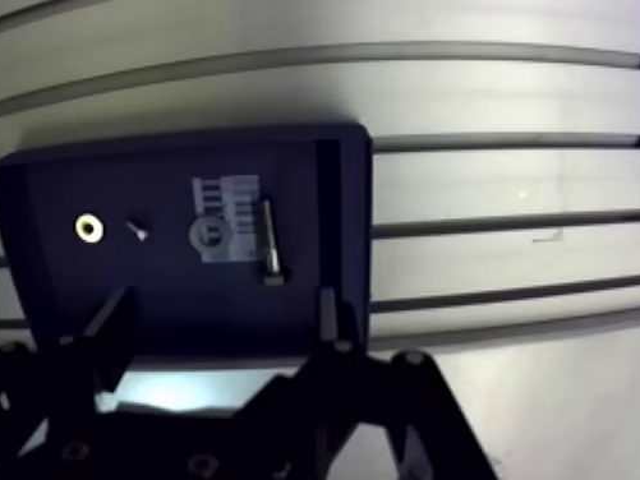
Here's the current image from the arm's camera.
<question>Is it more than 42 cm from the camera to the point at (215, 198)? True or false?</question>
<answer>False</answer>
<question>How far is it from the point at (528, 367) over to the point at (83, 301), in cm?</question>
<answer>29.8 cm</answer>
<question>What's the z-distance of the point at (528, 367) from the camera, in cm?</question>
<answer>30.6 cm</answer>
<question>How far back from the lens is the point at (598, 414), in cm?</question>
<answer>33.1 cm</answer>
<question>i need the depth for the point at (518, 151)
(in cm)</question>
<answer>25.6 cm</answer>
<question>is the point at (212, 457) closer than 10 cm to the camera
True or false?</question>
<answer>True</answer>
